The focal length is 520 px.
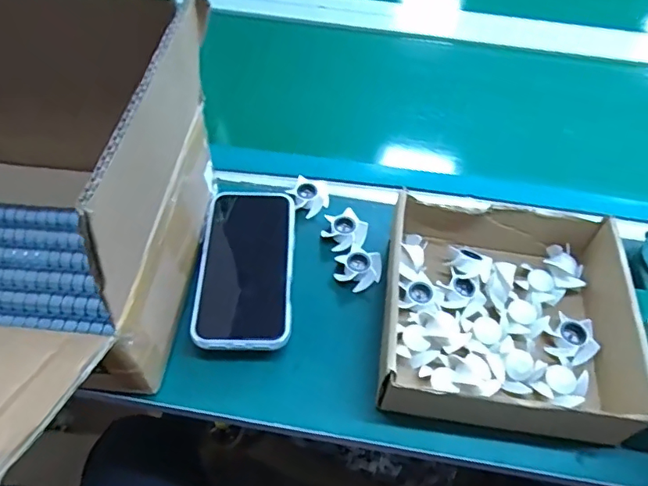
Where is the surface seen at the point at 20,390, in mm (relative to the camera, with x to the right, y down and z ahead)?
(-165, 80, 284)

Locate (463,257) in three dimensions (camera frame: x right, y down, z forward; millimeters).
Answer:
(130, 14, 485)

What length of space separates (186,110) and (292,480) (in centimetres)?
85.6

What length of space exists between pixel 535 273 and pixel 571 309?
5.2 cm

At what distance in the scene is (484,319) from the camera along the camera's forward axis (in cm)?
46.0

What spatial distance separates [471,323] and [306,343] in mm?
148

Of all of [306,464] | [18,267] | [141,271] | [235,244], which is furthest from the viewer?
[306,464]

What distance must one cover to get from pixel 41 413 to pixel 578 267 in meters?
0.46

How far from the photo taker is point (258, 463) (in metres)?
1.02

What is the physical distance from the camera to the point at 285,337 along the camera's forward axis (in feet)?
1.42

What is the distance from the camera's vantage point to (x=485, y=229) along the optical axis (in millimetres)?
506

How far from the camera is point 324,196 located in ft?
1.80

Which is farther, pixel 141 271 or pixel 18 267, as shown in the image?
pixel 18 267

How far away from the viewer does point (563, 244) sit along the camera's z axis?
49.8 cm

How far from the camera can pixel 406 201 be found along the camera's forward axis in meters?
0.48

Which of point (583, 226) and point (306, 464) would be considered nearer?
point (583, 226)

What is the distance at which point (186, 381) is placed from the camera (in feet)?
1.44

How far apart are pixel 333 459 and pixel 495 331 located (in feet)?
2.13

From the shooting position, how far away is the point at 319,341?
0.48 m

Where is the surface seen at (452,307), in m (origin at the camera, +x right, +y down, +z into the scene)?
(0.116, 0.058, 0.470)

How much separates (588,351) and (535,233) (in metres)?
0.12

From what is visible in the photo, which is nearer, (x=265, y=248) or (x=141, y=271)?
(x=141, y=271)

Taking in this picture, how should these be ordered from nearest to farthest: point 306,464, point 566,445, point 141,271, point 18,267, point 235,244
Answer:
point 141,271
point 566,445
point 18,267
point 235,244
point 306,464
